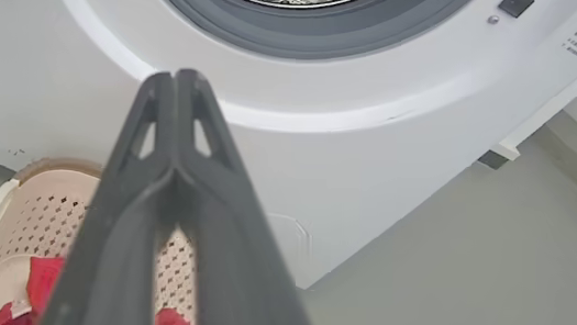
| estimated depth of point (388, 298) | 0.944 m |
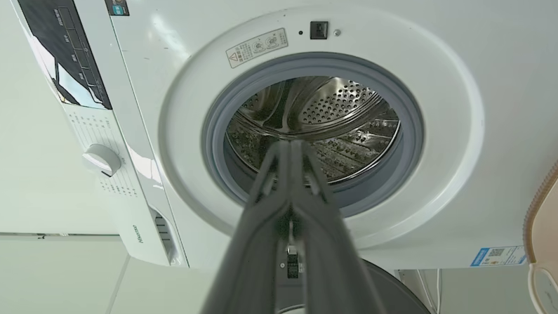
| estimated depth of point (385, 203) | 0.626 m |
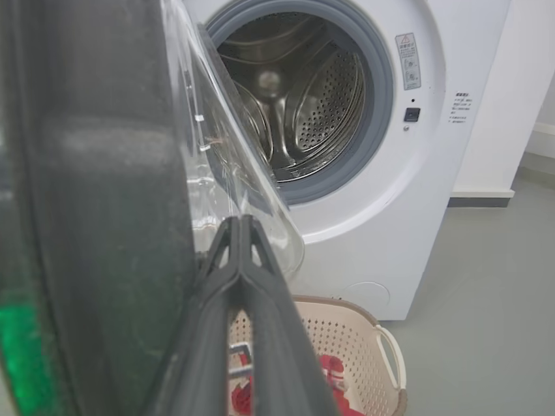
| estimated depth of point (539, 80) | 1.127 m |
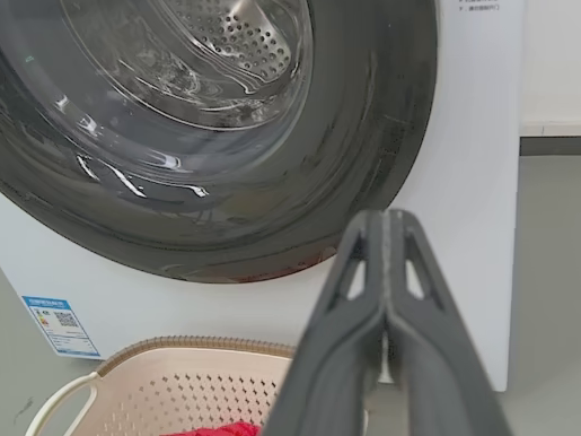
| estimated depth of point (419, 11) | 0.349 m |
